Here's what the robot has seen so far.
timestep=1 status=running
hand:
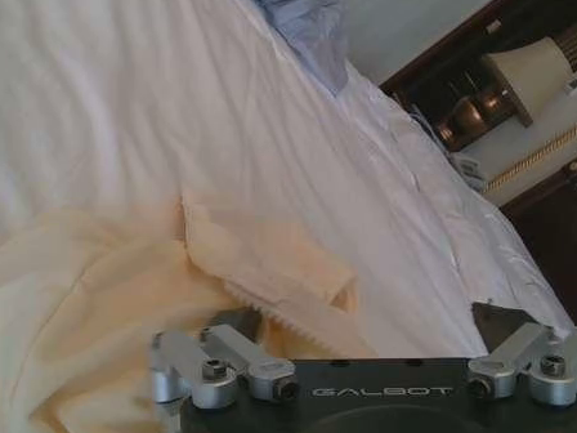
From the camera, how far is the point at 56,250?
Maybe 22.6 centimetres.
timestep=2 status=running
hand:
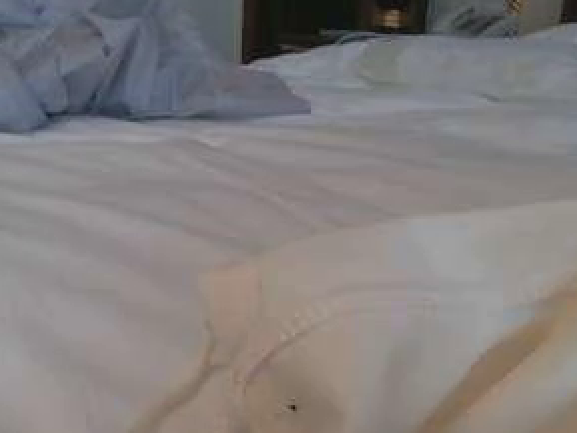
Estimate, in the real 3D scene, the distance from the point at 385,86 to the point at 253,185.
I get 78.2 centimetres.
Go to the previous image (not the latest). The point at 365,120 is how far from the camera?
Roughly 118.5 centimetres from the viewpoint.
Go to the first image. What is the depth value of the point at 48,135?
Its depth is about 30.4 centimetres.
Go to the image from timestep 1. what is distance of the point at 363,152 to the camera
95.9 centimetres from the camera.
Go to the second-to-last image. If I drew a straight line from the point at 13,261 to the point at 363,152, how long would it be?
It comes to 79.8 centimetres.
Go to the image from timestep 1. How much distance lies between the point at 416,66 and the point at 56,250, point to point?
Roughly 367.1 centimetres in a straight line.
